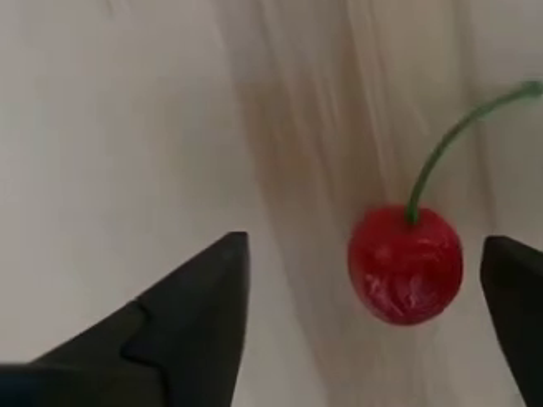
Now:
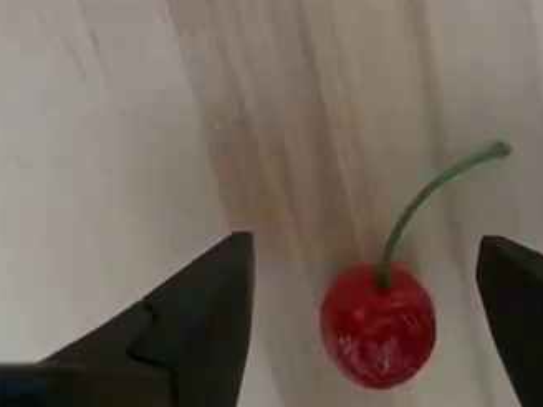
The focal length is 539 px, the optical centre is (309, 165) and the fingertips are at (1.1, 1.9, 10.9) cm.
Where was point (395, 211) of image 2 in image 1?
[422, 151]
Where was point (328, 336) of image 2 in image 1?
[355, 273]
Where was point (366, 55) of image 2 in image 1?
out of view
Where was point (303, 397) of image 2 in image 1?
[329, 334]
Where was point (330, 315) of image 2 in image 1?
[357, 252]
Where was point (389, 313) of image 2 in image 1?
[417, 250]
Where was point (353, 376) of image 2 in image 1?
[379, 313]
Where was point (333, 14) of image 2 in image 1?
out of view
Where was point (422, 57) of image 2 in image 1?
out of view
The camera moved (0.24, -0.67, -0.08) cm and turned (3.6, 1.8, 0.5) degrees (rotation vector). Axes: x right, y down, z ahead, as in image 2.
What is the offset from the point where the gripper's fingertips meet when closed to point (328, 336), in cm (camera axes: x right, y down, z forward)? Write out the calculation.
Same point in image 1: (355, 273)
Lens distortion: small
With the camera's turn undone = (355, 273) rotated by (-3.6, -1.8, -0.5) degrees = (340, 308)
Parallax in y = 308 − 336 = -28 px
Pixels from centre = 308 − 165 = 143 px
Depth = (focal length × move down − pixels from centre × move ahead) ÷ parallax = (539 × (-0.67) − 143 × (-0.08)) ÷ (-28) = (-361.13 − (-11.44)) ÷ (-28) = -349.69 ÷ (-28) = 12.5 cm
Right of the camera = (x − centre x) × depth ÷ focal length = (328 − 309) × 12.5 ÷ 539 = 0.4 cm
Down from the camera = (y − centre y) × depth ÷ focal length = (336 − 165) × 12.5 ÷ 539 = 4.0 cm
From the fingertips = (right, down, depth) − fingertips = (0.4, 4.0, 12.5) − (1.1, 1.9, 10.9) = (-0.7, 2.1, 1.6) cm
Between the fingers? no
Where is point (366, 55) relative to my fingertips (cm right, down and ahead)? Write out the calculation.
Same point in image 1: out of view, so can't triangulate
Depth by eye ≈ 11.5 cm
Right of the camera = (x − centre x) × depth ÷ focal length = (366 − 309) × 11.5 ÷ 539 = 1.2 cm
Down from the camera = (y − centre y) × depth ÷ focal length = (55 − 165) × 11.5 ÷ 539 = -2.3 cm
From the fingertips = (right, down, depth) − fingertips = (1.2, -2.3, 11.5) − (1.1, 1.9, 10.9) = (0.1, -4.2, 0.6) cm
Between the fingers? no
